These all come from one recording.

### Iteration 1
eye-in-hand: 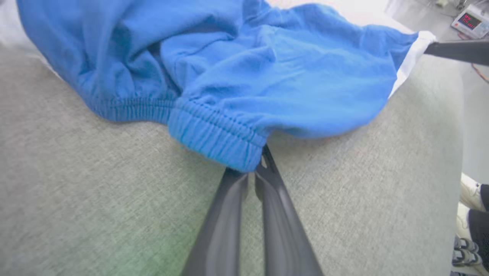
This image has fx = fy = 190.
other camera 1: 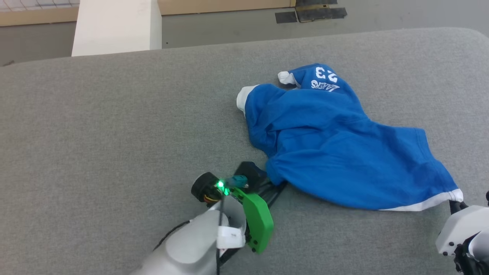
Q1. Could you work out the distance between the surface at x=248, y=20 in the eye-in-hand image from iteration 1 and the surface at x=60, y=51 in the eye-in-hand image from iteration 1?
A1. I'd say 158mm.


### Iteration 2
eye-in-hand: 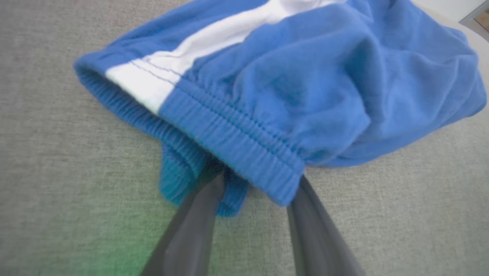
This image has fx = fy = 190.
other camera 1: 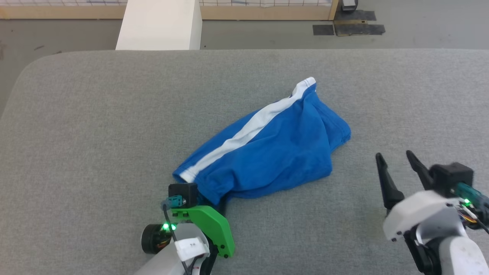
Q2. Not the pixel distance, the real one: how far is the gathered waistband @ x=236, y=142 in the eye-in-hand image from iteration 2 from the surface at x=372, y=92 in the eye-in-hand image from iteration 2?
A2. I get 84mm.

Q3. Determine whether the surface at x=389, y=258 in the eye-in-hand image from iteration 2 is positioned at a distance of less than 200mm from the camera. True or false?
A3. true

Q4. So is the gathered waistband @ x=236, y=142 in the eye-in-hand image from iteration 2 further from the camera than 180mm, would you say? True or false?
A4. false

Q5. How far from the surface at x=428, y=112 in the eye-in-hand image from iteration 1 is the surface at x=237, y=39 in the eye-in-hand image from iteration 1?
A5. Best guess: 233mm.

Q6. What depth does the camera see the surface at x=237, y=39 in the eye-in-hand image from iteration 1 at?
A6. It's about 168mm away.

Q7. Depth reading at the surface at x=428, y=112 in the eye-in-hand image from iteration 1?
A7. It's roughly 209mm from the lens.

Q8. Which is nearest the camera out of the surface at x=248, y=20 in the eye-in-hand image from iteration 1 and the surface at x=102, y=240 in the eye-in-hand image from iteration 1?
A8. It's the surface at x=102, y=240 in the eye-in-hand image from iteration 1.

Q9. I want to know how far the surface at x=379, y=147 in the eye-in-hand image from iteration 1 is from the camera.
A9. 161mm.

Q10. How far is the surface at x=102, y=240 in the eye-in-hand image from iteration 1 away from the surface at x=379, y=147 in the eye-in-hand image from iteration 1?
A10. Just about 204mm.

